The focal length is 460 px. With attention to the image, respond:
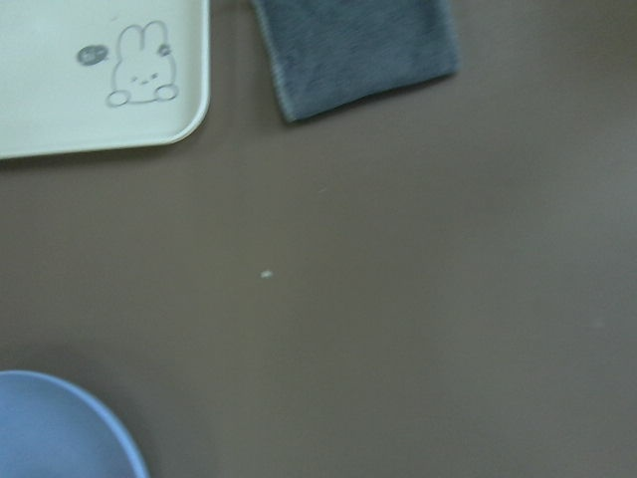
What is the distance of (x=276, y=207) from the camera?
1.091 feet

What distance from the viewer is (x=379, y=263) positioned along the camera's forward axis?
12.44 inches

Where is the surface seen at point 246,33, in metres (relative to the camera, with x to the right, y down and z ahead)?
(-0.055, -0.152, 0.343)

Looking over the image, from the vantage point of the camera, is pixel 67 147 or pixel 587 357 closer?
pixel 587 357

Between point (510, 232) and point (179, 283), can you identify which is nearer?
point (510, 232)

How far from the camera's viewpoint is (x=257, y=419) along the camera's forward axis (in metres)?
0.33

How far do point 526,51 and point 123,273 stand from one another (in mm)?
328

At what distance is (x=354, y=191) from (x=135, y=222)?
0.17m

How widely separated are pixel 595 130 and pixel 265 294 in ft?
0.80

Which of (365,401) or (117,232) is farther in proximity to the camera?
(117,232)

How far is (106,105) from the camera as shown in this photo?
36.2 cm

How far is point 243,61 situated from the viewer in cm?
34.3

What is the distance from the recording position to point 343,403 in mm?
316

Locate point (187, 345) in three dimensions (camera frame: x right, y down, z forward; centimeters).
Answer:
(-9.8, 8.0, 34.2)

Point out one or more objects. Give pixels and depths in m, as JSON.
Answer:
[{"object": "plate", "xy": [50, 431], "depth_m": 0.356}]

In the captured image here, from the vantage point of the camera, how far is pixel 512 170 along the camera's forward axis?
30.1 centimetres

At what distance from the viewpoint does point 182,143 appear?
0.35 meters

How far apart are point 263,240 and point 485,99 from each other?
180 millimetres
